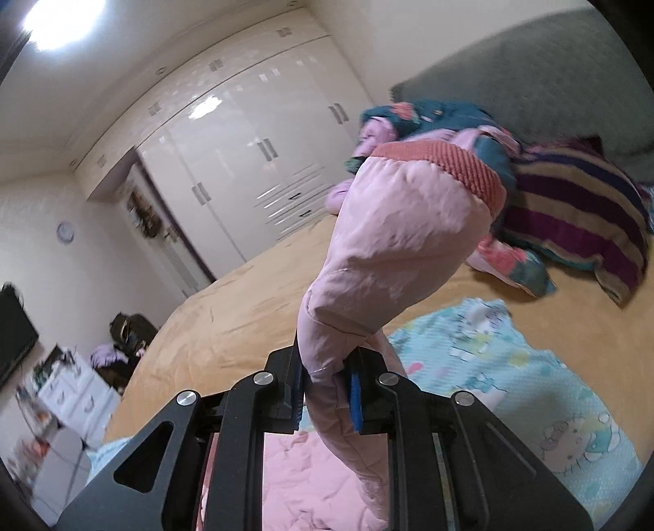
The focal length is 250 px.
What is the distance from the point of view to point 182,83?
1778mm

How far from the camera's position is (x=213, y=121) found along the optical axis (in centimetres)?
201.9

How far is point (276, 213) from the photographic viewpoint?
8.148ft

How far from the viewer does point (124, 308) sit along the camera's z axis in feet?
6.911

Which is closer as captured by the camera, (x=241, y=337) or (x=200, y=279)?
(x=241, y=337)

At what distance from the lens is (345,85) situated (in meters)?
2.092

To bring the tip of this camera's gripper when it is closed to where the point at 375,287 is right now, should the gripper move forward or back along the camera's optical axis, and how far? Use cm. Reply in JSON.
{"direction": "back", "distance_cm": 4.9}

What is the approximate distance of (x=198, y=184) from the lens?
7.308ft

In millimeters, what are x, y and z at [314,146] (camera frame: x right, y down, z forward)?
(-108, -1227, 2298)

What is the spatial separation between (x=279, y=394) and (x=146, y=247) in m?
3.721

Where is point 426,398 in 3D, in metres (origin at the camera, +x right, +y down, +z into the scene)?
(0.033, 0.042, 0.069)

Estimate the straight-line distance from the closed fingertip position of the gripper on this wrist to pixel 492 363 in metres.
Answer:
0.322

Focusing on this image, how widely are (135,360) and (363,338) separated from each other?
2.205m

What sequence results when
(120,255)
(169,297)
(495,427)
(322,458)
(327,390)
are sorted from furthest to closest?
1. (169,297)
2. (120,255)
3. (322,458)
4. (327,390)
5. (495,427)

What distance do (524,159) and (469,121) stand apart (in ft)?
1.522

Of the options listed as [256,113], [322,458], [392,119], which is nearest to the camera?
[322,458]

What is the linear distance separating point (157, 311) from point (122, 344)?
1.029m

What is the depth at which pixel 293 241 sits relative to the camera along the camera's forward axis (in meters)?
1.507

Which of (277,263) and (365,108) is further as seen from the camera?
(365,108)

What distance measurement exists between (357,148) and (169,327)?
1517mm

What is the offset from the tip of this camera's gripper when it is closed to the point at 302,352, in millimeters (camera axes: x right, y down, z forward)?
(-10, -5, -39)

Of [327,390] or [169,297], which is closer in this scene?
[327,390]

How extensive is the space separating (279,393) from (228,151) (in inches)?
102.33

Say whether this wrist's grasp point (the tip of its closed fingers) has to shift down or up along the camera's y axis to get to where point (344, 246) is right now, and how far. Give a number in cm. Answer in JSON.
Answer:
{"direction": "up", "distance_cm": 4.4}

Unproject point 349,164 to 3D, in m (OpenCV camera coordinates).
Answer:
(0.123, -0.544, 1.227)

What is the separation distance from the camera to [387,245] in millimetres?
75

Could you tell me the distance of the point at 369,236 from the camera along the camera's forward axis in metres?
0.078
